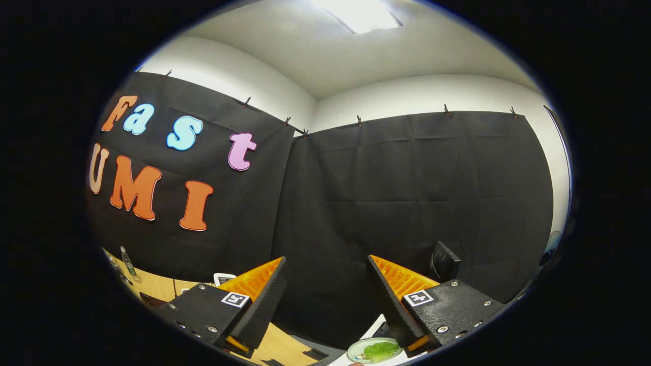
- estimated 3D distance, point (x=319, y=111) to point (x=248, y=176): 1.69 metres.
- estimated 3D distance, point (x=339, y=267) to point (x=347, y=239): 0.17 metres.
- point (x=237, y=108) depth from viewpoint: 0.81 metres.
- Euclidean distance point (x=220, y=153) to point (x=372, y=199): 0.84 metres.
